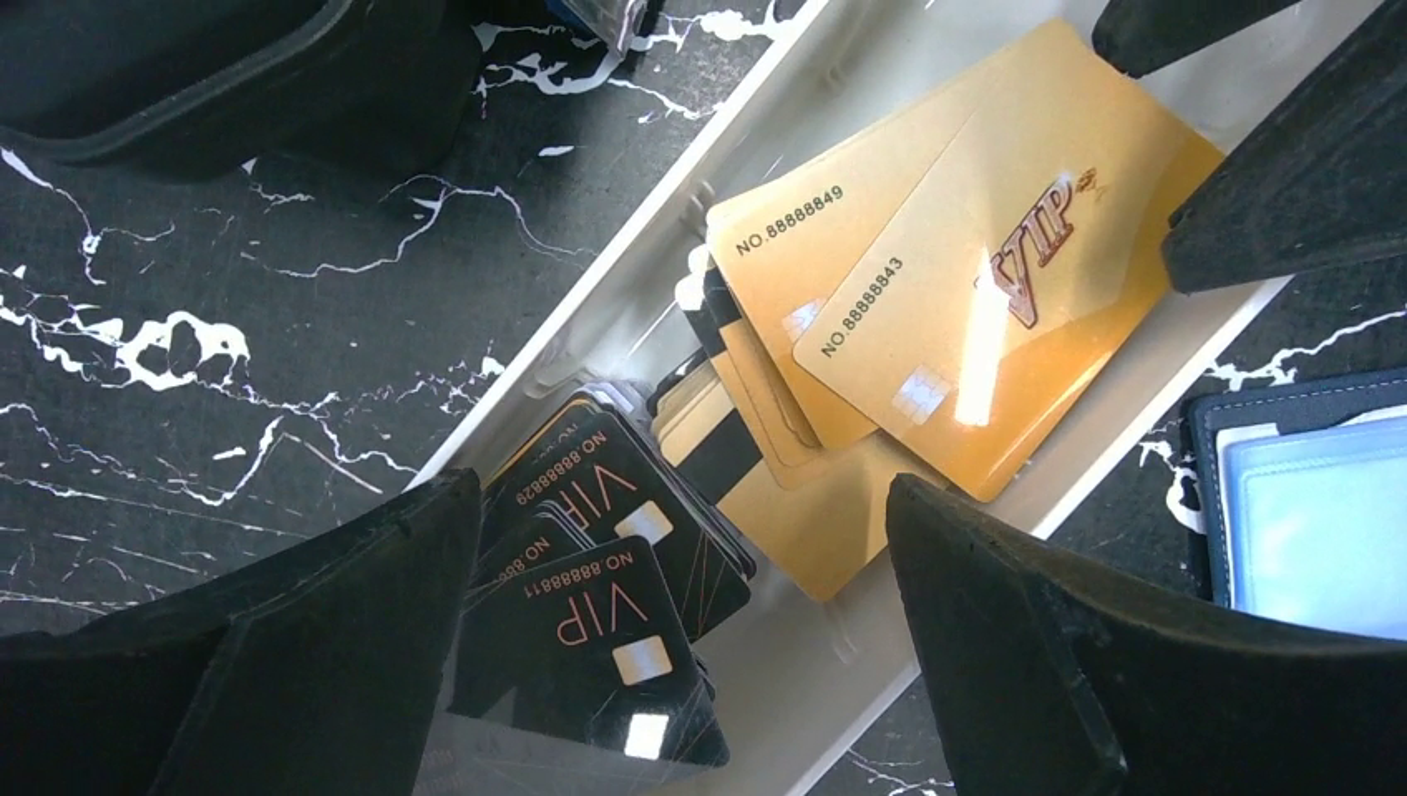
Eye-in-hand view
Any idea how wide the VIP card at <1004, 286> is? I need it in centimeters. 5.3 centimeters
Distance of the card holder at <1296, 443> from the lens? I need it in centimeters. 19.8 centimeters
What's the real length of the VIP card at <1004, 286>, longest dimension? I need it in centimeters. 8.6 centimeters
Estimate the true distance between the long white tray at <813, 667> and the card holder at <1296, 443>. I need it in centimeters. 15.4 centimeters
